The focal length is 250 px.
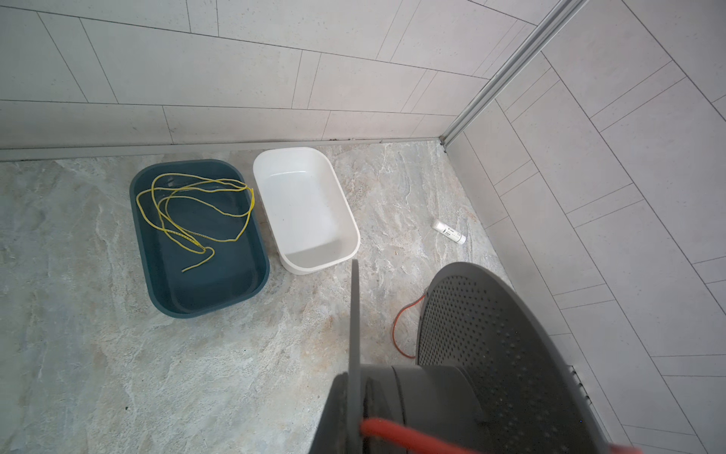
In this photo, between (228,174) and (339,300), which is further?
(339,300)

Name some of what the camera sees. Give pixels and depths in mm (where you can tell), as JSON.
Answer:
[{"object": "white tub", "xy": [306, 204], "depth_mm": 558}, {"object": "blue tub", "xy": [200, 235], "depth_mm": 425}, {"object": "yellow wire", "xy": [197, 204]}]

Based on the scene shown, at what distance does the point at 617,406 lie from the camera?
63.1 cm

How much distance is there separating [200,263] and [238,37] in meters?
0.346

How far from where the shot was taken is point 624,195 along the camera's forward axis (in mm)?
553

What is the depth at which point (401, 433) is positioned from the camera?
63mm

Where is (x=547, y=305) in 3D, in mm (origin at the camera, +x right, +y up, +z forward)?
(561, -168, 719)

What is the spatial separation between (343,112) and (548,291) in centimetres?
72.2

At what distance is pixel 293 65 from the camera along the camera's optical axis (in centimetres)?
47.4

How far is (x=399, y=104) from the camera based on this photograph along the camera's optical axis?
0.671 meters

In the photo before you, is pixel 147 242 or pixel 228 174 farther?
pixel 228 174

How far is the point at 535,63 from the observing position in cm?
63.7

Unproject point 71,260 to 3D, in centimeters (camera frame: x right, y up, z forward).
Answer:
(-41.6, -2.5, 37.8)

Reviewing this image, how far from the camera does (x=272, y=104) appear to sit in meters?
0.527

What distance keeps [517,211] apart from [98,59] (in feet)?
3.087

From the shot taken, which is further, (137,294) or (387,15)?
(387,15)

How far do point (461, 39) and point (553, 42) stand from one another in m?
0.241

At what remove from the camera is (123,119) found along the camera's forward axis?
17.42 inches
